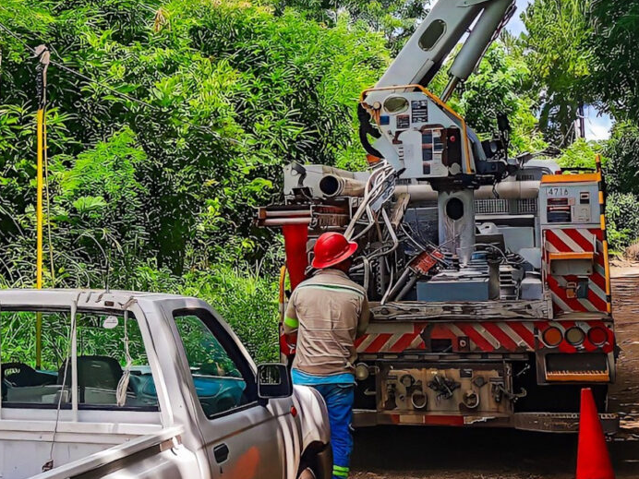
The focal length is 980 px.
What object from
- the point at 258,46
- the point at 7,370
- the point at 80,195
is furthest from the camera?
the point at 258,46

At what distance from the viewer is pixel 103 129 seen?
472 inches

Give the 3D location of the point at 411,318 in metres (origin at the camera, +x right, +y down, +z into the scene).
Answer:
(0.74, 0.64, 7.92)

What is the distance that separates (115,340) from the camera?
8753 millimetres

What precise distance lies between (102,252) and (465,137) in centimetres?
480

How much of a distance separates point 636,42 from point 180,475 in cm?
634

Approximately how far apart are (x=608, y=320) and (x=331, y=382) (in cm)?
265

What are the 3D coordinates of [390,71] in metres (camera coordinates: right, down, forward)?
(0.76, -1.82, 10.60)

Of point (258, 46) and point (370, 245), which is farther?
point (258, 46)

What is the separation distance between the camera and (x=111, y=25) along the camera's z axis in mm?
12843

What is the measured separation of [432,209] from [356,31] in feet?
40.4

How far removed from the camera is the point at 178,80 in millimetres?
11726

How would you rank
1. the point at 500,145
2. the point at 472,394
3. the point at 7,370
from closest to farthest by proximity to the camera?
the point at 7,370 < the point at 472,394 < the point at 500,145

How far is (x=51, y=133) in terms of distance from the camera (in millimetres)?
11362

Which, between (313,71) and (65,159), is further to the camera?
(313,71)

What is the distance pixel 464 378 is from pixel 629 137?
93.3ft

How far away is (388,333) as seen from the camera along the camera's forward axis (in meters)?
8.00

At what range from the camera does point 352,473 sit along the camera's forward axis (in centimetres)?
798

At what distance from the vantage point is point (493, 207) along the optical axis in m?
9.83

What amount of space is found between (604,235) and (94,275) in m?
5.73

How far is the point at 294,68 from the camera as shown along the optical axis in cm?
1556

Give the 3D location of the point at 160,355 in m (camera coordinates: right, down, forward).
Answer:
(-0.64, 0.47, 3.91)

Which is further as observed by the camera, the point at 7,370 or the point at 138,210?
the point at 138,210
